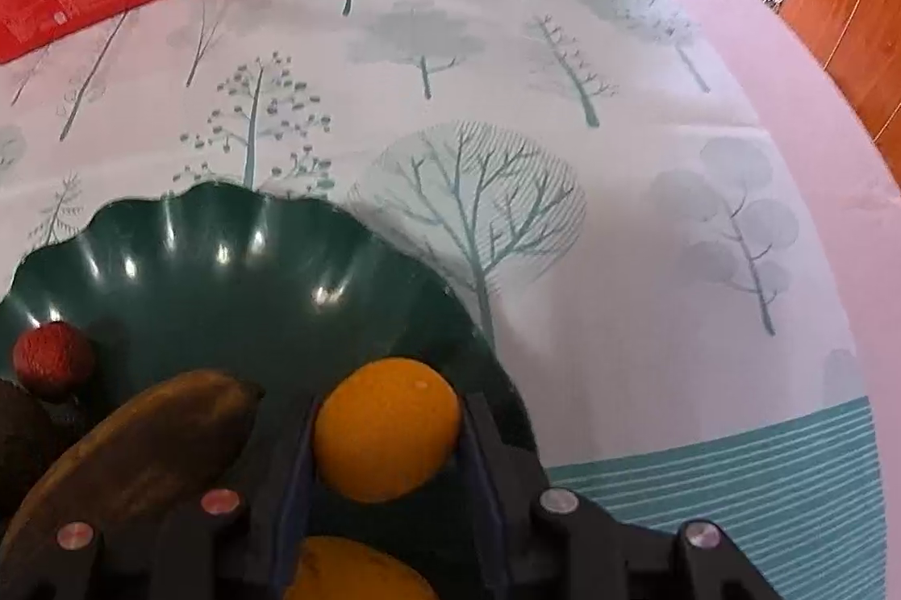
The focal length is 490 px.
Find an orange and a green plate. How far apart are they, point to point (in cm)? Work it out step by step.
Orange: at (386, 428), depth ≈ 10.1 cm
Green plate: at (284, 293), depth ≈ 16.6 cm
Difference across the image ≈ 4.4 cm
Depth difference = 16.6 - 10.1 = 6.5 cm
Distance = √(difference across the image² + depth difference²) = √(4.4² + 6.5²) = 7.8 cm
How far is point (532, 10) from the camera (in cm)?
25.3
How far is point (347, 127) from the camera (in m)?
0.219
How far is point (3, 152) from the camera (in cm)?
25.4
